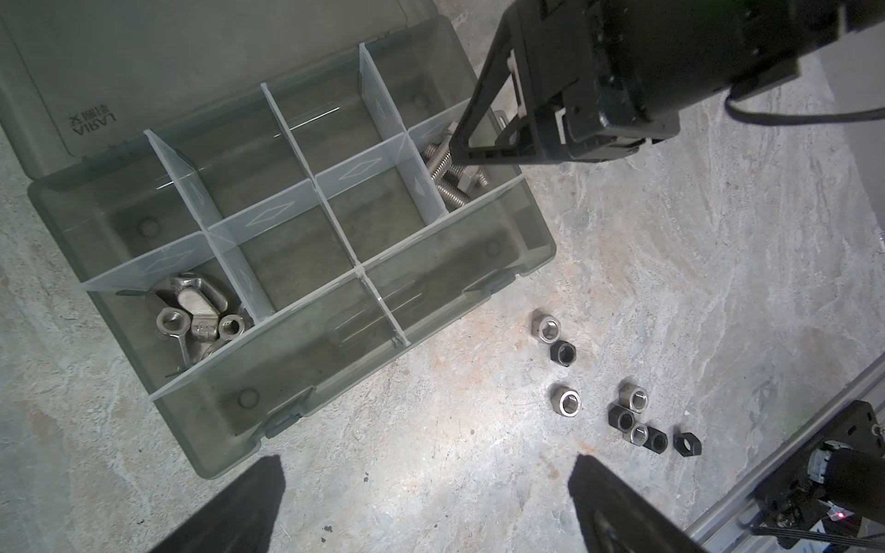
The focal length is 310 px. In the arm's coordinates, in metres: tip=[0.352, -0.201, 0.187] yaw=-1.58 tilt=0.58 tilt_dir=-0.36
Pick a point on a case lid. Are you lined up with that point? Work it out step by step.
Case lid: at (215, 52)
Going straight down, the gripper lands at: (379, 372)
Gap right in the image ≈ -0.130 m
Gap up in the image ≈ 0.243 m
Image right, in the arm's axes = (cos(yaw), sin(yaw)) = (cos(-1.58), sin(-1.58)) = (-0.009, -1.000)
Image up, in the arm's axes = (-sin(yaw), cos(yaw)) = (1.000, -0.009)
Move = gap right * image right + gap up * image up = -0.130 * (-0.009, -1.000) + 0.243 * (1.000, -0.009) = (0.244, 0.128) m
New position = tip + move = (0.352, -0.201) + (0.244, 0.128) = (0.596, -0.073) m
Length of the move = sqrt(0.244^2 + 0.128^2) = 0.276 m
Lined up (within 0.02 m)? 0.276 >= 0.02, so no
